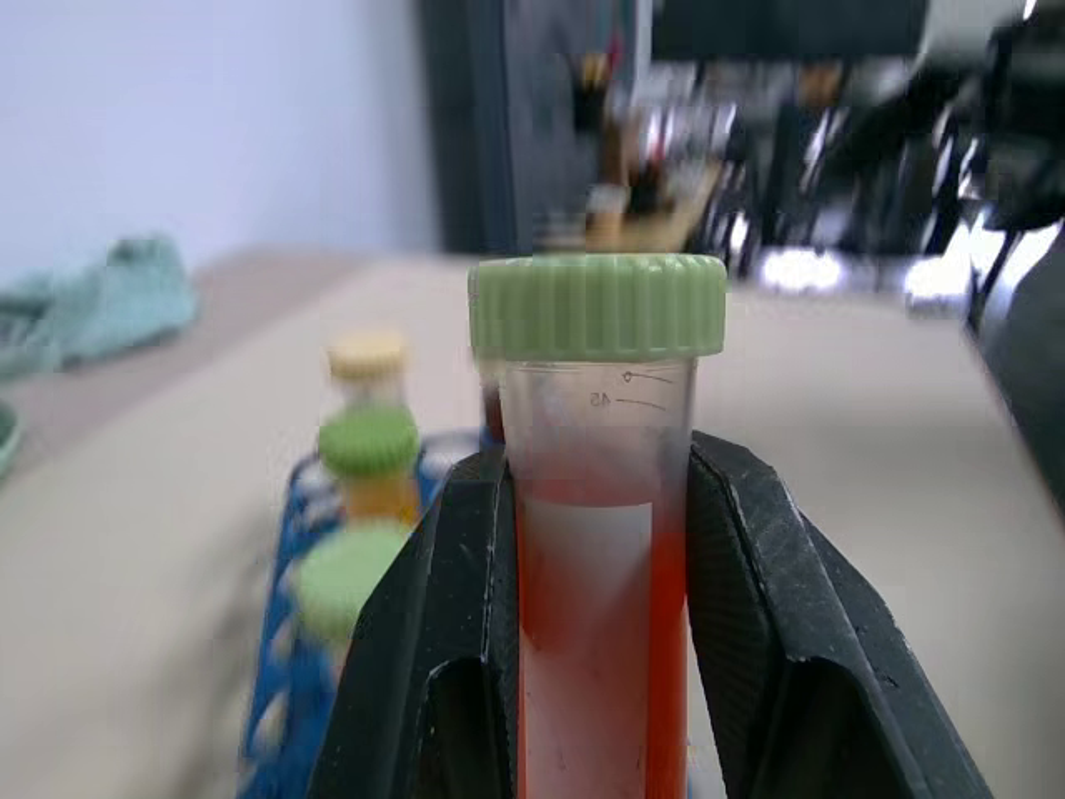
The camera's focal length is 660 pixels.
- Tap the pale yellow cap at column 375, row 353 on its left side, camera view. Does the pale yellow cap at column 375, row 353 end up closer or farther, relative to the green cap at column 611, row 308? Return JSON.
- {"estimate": "closer"}
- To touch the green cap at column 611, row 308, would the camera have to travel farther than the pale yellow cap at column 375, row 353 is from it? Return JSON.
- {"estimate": "no"}
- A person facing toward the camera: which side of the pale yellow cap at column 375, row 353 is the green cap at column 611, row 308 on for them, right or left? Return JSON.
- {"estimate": "left"}
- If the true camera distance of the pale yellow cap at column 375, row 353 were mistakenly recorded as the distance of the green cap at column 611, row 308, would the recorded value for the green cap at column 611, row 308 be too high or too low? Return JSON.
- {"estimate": "too high"}
